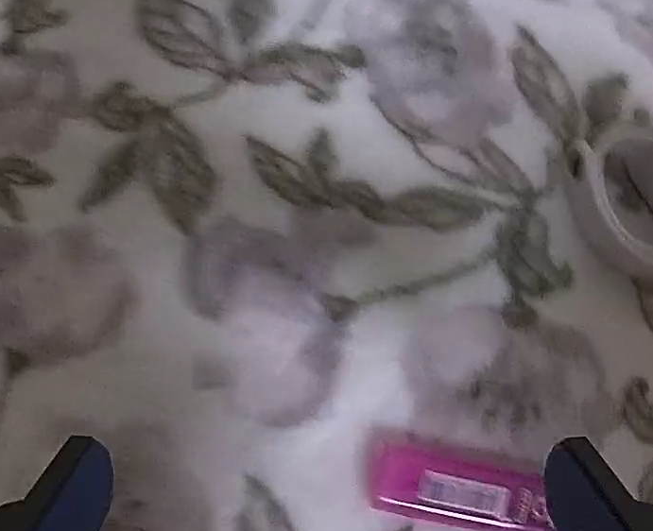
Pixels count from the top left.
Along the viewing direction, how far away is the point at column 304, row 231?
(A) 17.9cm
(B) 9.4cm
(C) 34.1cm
(A) 17.9cm
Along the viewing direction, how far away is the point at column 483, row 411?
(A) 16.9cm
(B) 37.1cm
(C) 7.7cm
(A) 16.9cm
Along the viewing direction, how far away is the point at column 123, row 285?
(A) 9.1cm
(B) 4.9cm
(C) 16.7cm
(C) 16.7cm
